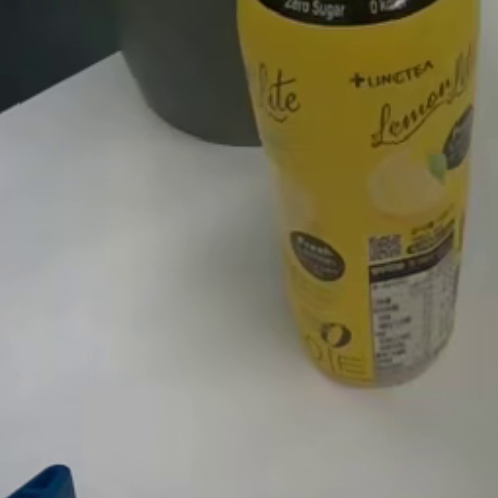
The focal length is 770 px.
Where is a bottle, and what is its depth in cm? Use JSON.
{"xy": [358, 32], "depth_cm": 17.5}
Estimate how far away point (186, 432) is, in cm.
29.2
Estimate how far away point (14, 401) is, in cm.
30.5
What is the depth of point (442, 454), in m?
0.280
